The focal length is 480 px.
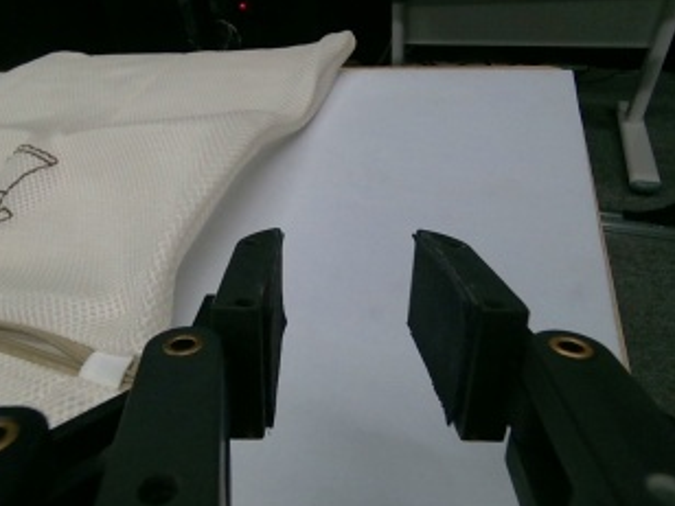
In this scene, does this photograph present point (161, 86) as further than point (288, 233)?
Yes

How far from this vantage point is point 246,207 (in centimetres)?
29.3

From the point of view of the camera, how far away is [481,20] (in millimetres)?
1473

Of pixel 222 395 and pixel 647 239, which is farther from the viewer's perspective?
pixel 647 239

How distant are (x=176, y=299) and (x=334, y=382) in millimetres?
96

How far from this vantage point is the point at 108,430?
0.222 feet

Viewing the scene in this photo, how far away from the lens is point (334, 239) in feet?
0.870

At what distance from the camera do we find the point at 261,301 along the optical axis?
0.076 m

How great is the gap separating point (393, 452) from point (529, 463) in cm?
11.4

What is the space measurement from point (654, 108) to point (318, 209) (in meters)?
1.787

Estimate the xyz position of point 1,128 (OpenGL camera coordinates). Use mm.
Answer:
(-274, 102, -367)

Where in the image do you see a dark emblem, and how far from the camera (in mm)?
(7,185), 317 mm

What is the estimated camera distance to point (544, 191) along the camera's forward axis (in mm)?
284

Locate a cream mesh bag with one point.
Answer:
(62, 176)

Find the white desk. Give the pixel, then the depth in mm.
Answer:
[454, 154], 319 mm

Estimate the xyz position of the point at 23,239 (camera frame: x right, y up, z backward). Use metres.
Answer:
(-0.196, 0.008, -0.283)

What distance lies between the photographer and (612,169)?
141.3 centimetres

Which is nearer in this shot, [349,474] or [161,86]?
[349,474]

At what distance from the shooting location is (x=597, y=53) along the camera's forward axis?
1.467m

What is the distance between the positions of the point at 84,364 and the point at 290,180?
0.166 m
